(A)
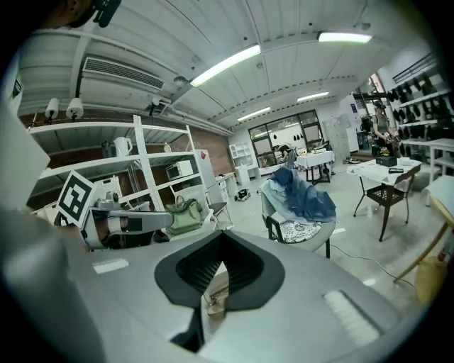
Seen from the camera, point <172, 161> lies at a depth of 2.1 meters.
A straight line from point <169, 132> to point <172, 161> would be 0.6 meters long.
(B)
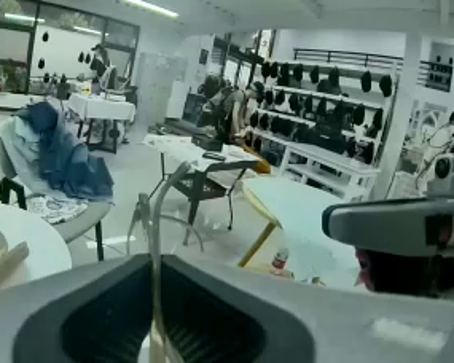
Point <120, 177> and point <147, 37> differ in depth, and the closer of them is point <120, 177>.
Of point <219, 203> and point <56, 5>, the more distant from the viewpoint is point <56, 5>.
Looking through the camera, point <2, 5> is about 2.4 meters away.
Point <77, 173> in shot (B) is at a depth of 1.0 meters.
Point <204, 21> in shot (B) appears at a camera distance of 4.1 meters.
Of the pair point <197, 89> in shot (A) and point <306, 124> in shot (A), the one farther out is point <306, 124> in shot (A).
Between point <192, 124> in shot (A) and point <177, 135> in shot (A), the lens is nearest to point <177, 135> in shot (A).
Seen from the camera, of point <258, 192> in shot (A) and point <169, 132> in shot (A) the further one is point <258, 192> in shot (A).
